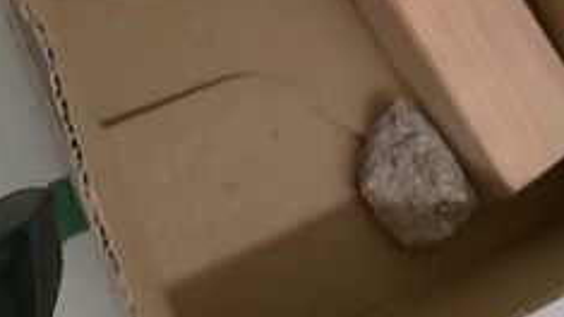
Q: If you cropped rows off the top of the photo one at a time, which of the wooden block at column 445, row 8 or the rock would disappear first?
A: The wooden block.
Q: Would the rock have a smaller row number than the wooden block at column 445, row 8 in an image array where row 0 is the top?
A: No.
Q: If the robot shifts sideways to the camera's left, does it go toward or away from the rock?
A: Away from.
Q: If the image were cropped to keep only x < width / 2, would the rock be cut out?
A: Yes.
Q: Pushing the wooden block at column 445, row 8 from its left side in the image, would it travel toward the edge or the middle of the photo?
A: The edge.
